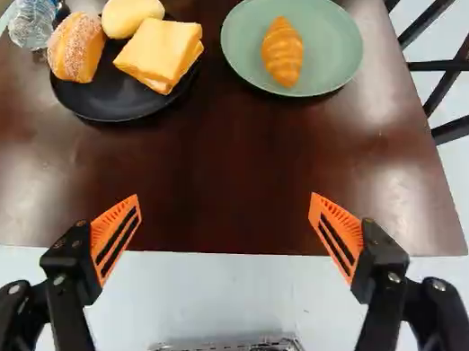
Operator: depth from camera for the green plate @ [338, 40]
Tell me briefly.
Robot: Around 393 millimeters.
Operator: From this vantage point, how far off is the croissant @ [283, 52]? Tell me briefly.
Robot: It's 343 millimeters away.
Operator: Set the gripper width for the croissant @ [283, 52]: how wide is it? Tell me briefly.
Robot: That'd be about 65 millimeters.
